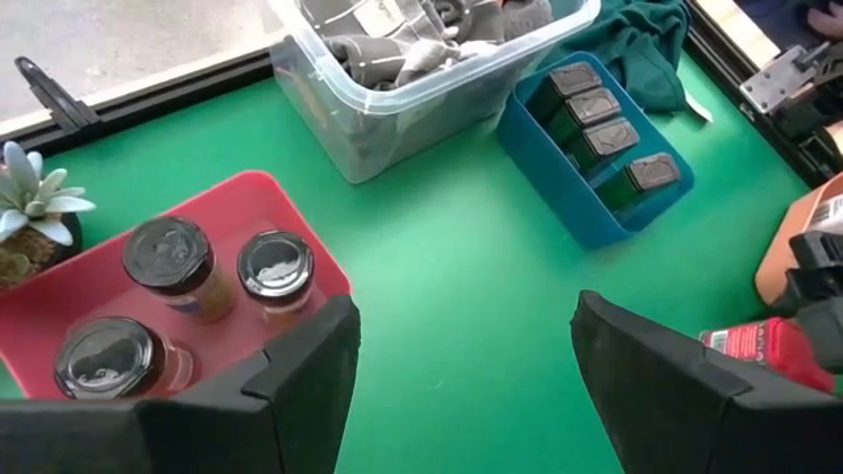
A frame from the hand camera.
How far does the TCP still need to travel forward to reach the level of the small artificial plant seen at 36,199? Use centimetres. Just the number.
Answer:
14.6
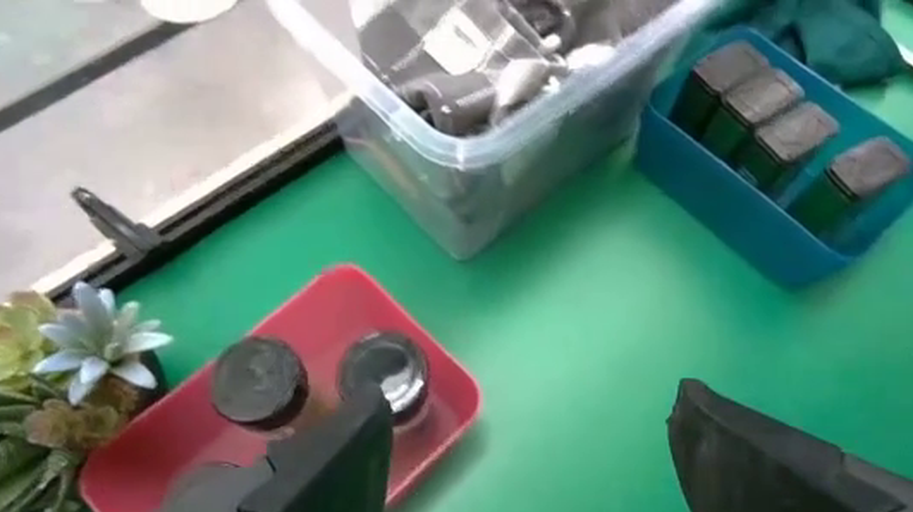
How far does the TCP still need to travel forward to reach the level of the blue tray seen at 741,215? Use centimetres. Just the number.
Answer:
30.5
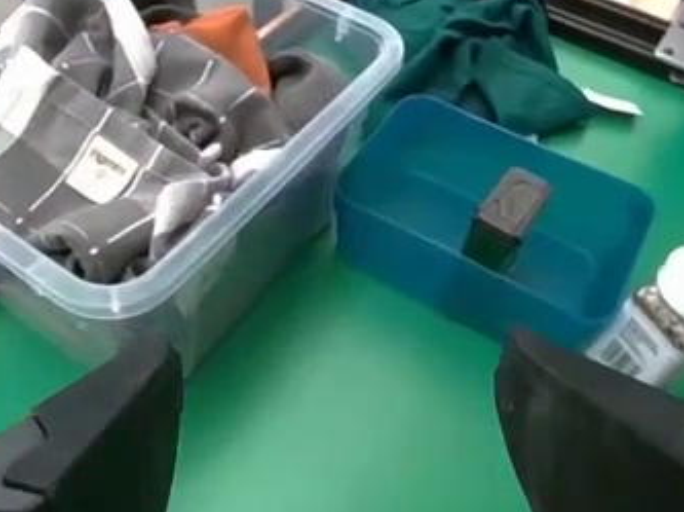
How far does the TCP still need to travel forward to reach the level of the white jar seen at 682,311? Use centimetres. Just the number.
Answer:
21.3
